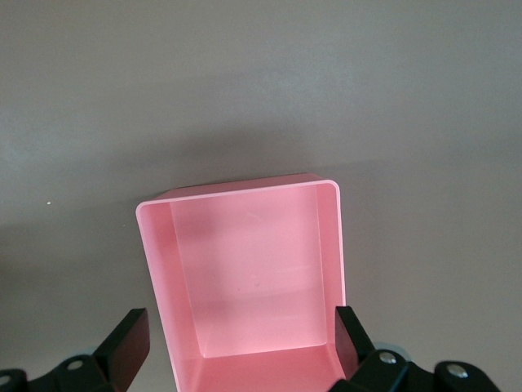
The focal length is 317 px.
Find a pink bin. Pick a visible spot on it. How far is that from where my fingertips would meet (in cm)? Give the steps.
Where the fingertips would meet: at (242, 312), depth ≈ 16.4 cm
Pink bin: at (330, 245), depth ≈ 42.7 cm
Ahead = object depth − fingertip depth = 42.7 − 16.4 = 26.3 cm
Right of the fingertips ≈ 10.2 cm
Down from the fingertips ≈ 0.5 cm
Total distance = √(ahead² + right² + down²) = √(26.3² + 10.2² + 0.5²) = 28.2 cm
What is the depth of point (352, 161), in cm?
45.7
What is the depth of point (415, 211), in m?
0.48
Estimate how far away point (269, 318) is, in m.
0.52
